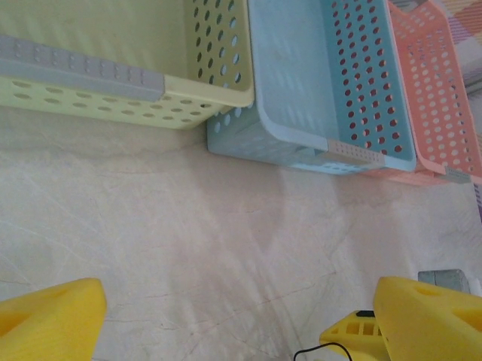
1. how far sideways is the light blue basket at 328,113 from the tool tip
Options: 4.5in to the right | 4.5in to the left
4.5in to the right
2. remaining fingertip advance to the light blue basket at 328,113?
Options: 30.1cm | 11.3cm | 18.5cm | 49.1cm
30.1cm
